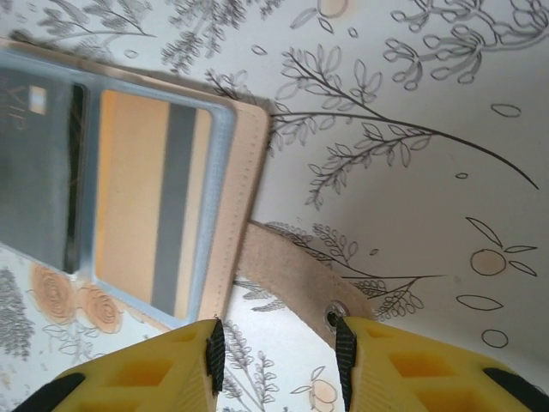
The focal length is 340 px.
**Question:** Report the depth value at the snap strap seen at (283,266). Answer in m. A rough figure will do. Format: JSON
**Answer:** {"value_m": 0.12}

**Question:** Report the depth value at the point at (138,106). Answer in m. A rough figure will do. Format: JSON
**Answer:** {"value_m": 0.13}

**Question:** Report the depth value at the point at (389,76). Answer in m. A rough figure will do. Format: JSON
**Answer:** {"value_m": 0.10}

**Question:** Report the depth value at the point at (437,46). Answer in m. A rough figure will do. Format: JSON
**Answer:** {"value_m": 0.09}

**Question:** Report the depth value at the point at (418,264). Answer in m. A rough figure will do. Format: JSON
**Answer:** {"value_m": 0.10}

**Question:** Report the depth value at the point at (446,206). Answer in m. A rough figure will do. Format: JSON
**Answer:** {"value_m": 0.10}

